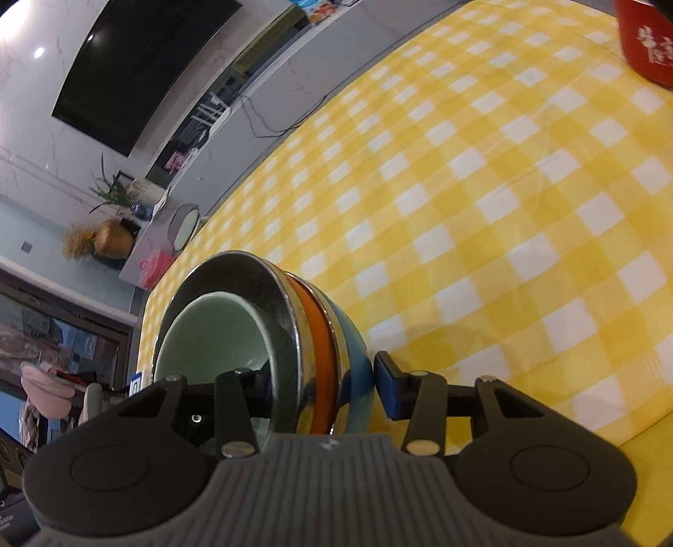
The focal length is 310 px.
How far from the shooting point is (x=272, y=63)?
4.432 ft

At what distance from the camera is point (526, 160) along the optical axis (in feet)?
0.664

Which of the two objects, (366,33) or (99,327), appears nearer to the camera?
(366,33)

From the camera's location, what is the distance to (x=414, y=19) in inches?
43.10

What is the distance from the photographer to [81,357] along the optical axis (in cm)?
232.5

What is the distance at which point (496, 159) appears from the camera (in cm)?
22.3

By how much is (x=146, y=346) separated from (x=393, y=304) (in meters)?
0.651

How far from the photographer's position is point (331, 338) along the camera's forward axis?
11.7cm

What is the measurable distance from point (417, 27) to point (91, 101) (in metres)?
1.829

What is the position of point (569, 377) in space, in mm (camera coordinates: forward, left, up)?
(138, -138, -54)

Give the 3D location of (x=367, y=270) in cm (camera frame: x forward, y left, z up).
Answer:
(27.7, -3.2, 1.2)

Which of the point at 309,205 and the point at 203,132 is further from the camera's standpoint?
the point at 203,132

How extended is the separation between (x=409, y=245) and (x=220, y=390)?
0.206 m

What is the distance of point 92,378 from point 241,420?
6.229ft

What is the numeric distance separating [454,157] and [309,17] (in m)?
1.593

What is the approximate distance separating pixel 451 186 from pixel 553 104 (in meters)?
0.133

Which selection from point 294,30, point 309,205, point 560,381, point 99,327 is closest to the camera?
point 560,381

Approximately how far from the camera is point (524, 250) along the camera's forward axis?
185 millimetres

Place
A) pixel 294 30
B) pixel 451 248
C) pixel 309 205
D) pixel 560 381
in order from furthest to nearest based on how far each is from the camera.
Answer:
pixel 294 30
pixel 309 205
pixel 451 248
pixel 560 381

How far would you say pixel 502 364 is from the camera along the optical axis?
0.171 meters

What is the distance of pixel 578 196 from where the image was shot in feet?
0.540

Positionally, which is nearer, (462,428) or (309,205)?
(462,428)

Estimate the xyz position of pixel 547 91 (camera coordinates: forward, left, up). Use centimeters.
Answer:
(20.1, -20.2, 17.9)
